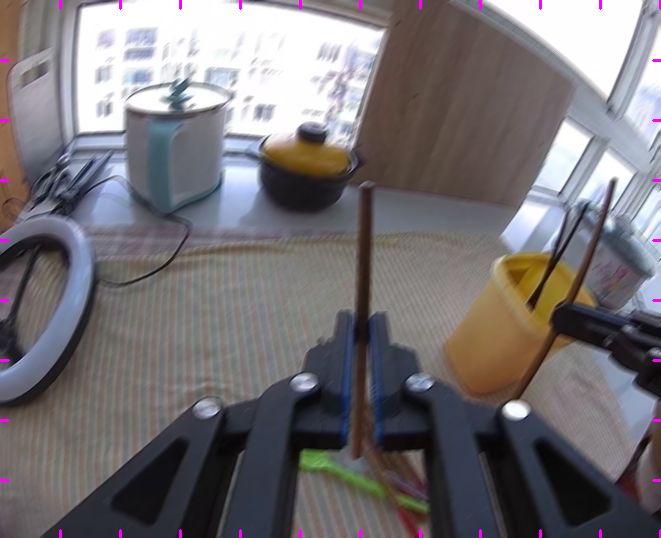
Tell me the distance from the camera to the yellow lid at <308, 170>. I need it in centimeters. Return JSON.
{"answer_cm": 44.4}

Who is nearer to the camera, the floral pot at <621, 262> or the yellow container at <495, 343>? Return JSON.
{"answer": "yellow container"}

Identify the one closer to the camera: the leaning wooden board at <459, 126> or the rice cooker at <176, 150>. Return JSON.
{"answer": "rice cooker"}

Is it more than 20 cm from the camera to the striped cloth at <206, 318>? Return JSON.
{"answer": true}

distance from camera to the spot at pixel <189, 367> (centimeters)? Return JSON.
{"answer_cm": 27.2}

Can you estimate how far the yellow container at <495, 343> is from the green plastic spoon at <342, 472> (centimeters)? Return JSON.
{"answer_cm": 18.8}

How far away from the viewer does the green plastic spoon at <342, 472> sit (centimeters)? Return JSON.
{"answer_cm": 22.9}

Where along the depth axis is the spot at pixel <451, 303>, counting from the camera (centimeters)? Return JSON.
{"answer_cm": 42.2}

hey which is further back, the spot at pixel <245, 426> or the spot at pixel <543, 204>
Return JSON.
{"answer": "spot at pixel <543, 204>"}

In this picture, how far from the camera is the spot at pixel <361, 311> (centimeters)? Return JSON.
{"answer_cm": 11.6}

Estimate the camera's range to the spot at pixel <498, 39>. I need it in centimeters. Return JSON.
{"answer_cm": 42.5}

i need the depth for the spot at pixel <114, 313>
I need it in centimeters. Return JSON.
{"answer_cm": 27.9}

